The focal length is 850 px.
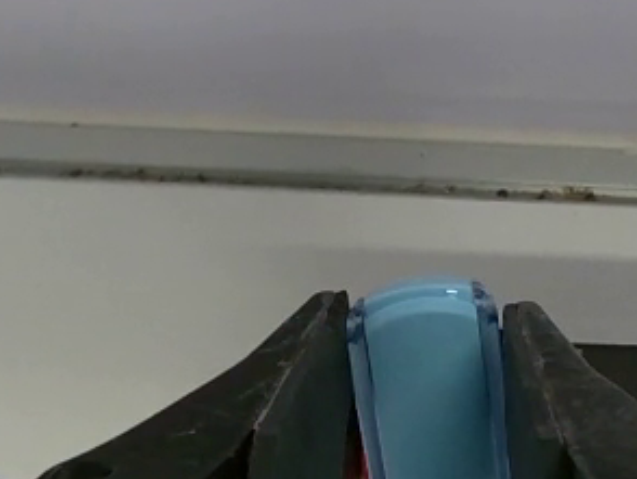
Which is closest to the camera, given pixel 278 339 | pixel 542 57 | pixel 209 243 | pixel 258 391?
pixel 258 391

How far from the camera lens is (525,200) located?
15.25 inches

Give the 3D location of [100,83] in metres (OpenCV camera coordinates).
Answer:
(-0.101, -0.074, 0.422)

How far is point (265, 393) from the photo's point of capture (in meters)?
0.101

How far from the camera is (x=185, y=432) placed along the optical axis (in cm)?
9.0

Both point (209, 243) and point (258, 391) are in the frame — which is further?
point (209, 243)

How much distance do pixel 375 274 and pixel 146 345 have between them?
10.0 centimetres

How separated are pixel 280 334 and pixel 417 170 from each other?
0.289m

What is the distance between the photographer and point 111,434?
13.87 inches

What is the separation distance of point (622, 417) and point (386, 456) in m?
0.061

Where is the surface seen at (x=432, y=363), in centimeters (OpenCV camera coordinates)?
(1.9, 2.0, 13.7)

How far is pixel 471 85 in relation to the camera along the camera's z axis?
0.381 metres

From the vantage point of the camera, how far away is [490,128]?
407 millimetres

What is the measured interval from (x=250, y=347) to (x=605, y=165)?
0.619 ft

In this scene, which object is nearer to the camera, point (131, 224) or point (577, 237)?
point (577, 237)

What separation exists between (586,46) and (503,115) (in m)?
0.060

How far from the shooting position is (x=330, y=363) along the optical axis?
11.7cm

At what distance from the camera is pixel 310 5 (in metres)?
0.351

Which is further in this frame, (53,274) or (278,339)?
(53,274)

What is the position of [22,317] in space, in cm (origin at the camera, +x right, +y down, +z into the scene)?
(-12.2, 3.3, 38.1)

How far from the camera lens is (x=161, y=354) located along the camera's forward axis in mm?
365

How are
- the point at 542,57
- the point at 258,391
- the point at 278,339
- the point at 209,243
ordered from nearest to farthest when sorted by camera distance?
the point at 258,391 < the point at 278,339 < the point at 542,57 < the point at 209,243

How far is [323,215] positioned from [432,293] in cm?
25.0
